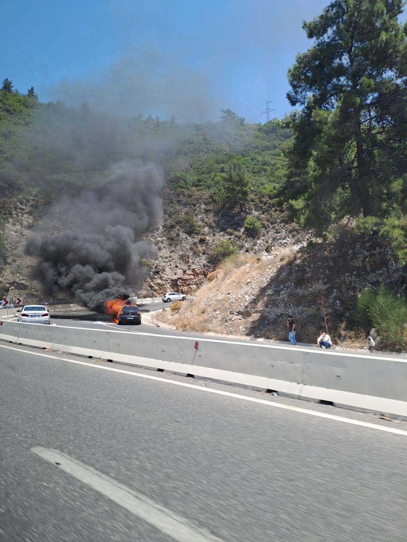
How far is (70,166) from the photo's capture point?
60469mm

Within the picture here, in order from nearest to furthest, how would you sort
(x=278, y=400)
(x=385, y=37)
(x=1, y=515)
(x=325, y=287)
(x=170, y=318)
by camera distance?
(x=1, y=515) < (x=278, y=400) < (x=385, y=37) < (x=325, y=287) < (x=170, y=318)

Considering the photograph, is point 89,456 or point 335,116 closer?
point 89,456

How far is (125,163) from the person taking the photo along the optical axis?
201 feet

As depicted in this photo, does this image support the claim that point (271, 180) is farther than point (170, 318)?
Yes

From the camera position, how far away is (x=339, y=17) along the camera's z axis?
21.4m

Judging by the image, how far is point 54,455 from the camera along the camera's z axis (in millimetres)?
4277

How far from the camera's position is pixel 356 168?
21.4 m

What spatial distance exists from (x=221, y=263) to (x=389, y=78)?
2037 centimetres

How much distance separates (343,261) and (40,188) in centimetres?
4670

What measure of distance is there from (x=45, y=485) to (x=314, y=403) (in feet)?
13.2

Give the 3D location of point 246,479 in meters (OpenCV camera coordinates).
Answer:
(0.36, 1.77, 3.67)

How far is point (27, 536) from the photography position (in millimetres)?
2830

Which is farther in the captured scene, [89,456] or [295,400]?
[295,400]

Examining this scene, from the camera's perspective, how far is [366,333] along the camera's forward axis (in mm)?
18469

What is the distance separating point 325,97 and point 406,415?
20.2 metres

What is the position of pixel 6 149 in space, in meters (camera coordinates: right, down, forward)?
(-27.23, -16.86, 59.88)

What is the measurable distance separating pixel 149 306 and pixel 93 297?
790cm

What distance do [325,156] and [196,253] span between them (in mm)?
36024

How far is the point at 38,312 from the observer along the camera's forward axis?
2480 centimetres

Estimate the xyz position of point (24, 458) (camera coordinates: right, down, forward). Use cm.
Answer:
(-174, 183, 422)

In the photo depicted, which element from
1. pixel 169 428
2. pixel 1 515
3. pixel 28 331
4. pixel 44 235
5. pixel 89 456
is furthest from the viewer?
pixel 44 235

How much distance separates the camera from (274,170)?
63750 mm
